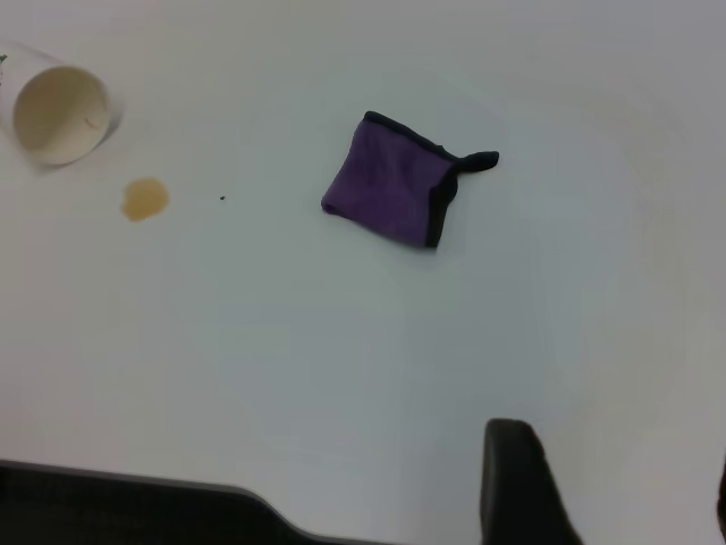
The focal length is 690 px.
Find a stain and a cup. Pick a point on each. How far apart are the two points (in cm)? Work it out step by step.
Stain: at (144, 195), depth ≈ 59.8 cm
Cup: at (53, 102), depth ≈ 57.2 cm
Difference in the image plane ≈ 9.8 cm
Depth difference = 59.8 − 57.2 = 2.6 cm
Distance = √(difference in the image plane² + depth difference²) = √(9.8² + 2.6²) = 10.1 cm
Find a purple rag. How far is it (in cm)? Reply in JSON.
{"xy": [394, 186], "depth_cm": 59.6}
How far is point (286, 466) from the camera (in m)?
0.482
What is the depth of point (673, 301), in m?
0.552
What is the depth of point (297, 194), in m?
0.601
